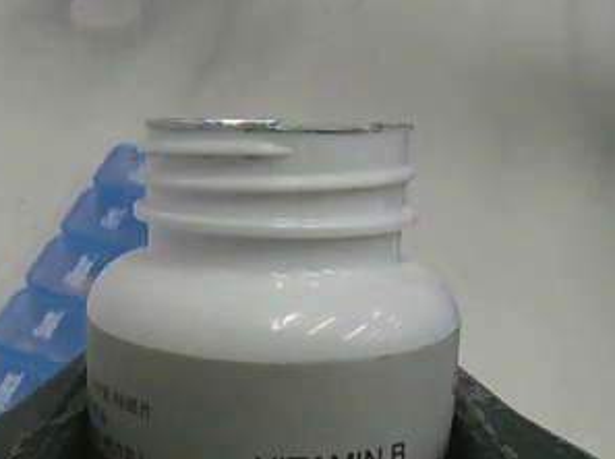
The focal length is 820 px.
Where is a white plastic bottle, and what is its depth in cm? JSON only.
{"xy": [272, 354], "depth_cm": 8.8}
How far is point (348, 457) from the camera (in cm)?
9.1
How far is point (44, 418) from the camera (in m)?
0.106
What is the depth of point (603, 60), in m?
0.449
